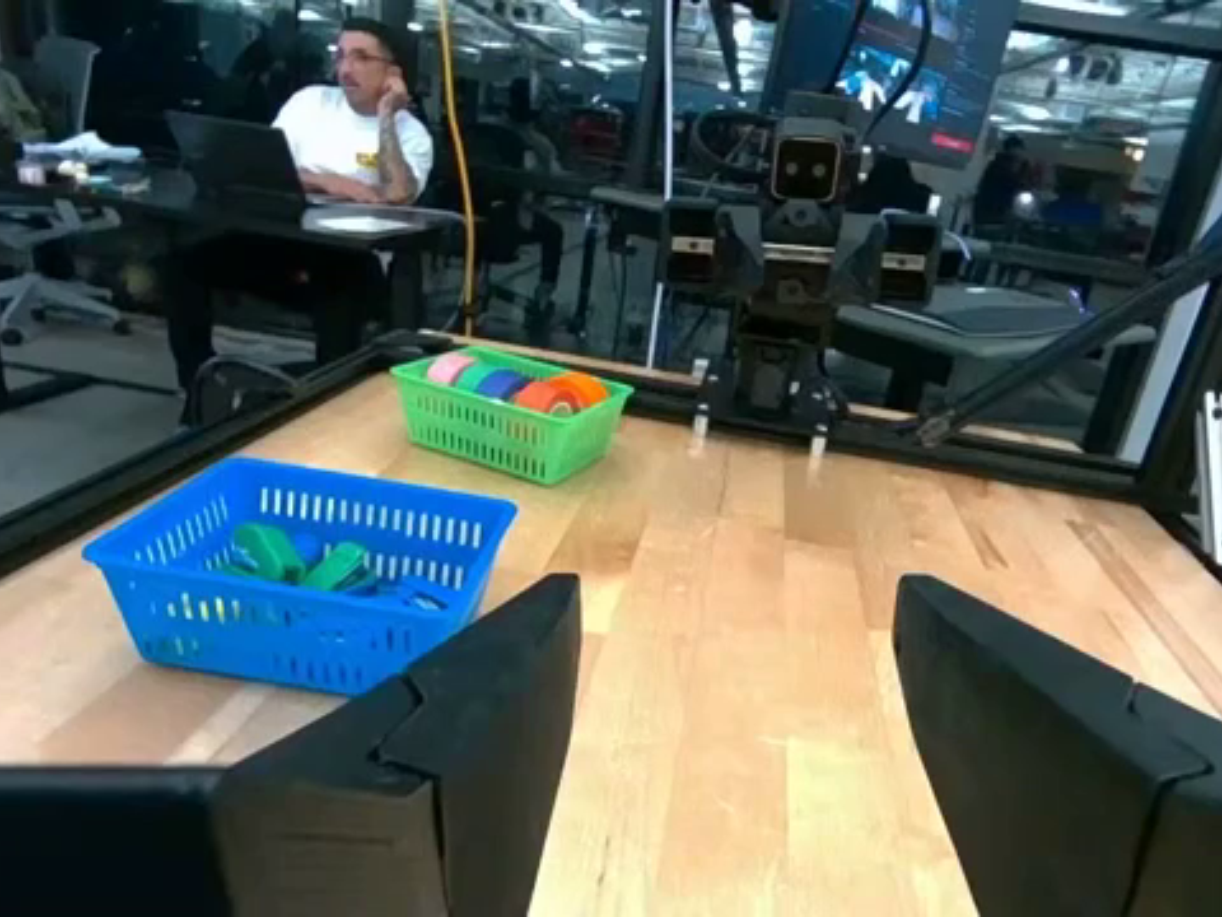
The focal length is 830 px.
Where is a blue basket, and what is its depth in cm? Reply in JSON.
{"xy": [212, 622], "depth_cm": 33.4}
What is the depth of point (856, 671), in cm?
42.8
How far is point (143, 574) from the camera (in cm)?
32.5
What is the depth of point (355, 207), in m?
2.208
